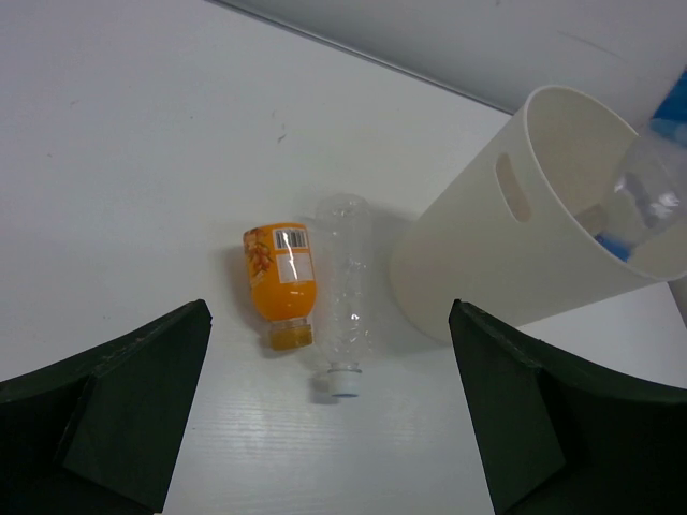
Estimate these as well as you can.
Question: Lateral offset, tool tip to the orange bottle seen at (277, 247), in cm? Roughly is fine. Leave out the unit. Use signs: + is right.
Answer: -6

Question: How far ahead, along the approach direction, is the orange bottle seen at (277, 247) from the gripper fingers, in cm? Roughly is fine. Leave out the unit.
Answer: 17

